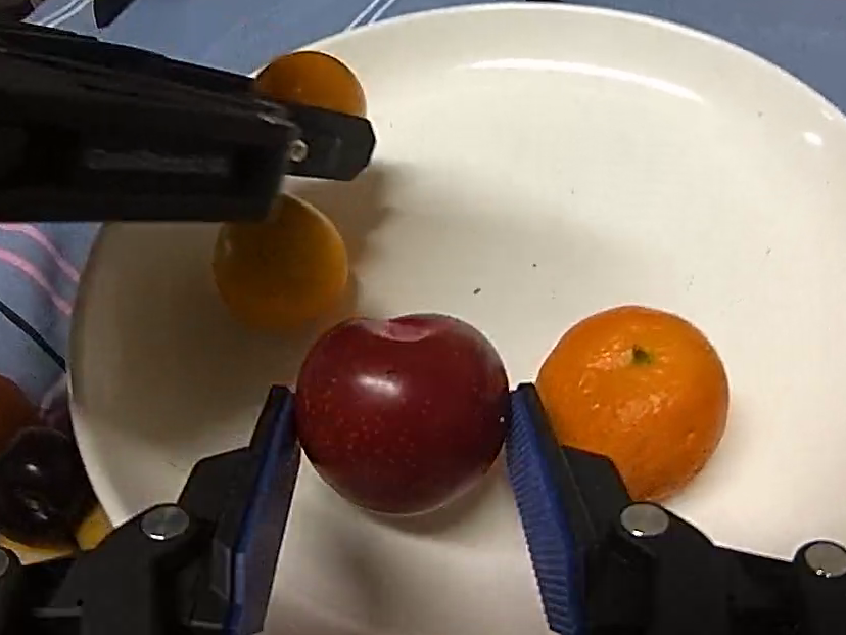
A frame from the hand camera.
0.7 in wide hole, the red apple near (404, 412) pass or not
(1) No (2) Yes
1
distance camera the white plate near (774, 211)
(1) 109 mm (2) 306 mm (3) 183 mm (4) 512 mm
3
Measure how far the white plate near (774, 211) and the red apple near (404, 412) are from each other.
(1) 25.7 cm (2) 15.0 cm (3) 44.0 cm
2
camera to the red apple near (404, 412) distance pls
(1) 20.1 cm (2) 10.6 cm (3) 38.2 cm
2
